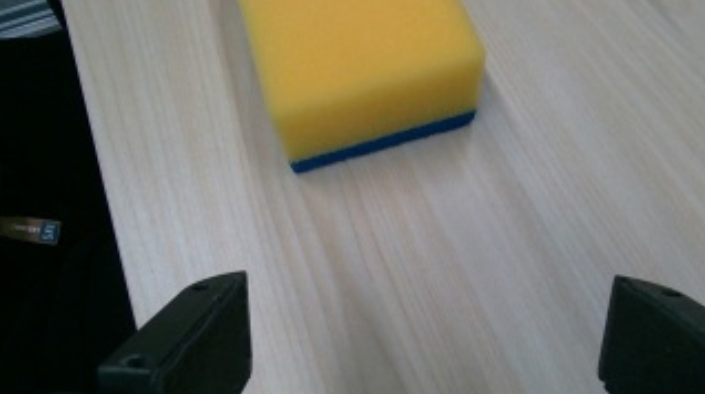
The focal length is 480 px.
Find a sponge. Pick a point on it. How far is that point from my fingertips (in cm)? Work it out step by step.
Where the fingertips would meet: at (416, 300), depth ~ 11.2 cm
Sponge: at (364, 65), depth ~ 14.4 cm
Forward = object depth - fingertip depth = 14.4 - 11.2 = 3.2 cm
Right of the fingertips ~ -1.3 cm
Down from the fingertips ~ -6.8 cm
Straight-line distance = sqrt(forward**2 + right**2 + down**2) = sqrt(3.2**2 + (-1.3)**2 + (-6.8)**2) = 7.6 cm
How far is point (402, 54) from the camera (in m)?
0.144
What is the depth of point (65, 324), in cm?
25.1
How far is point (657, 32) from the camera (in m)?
0.183
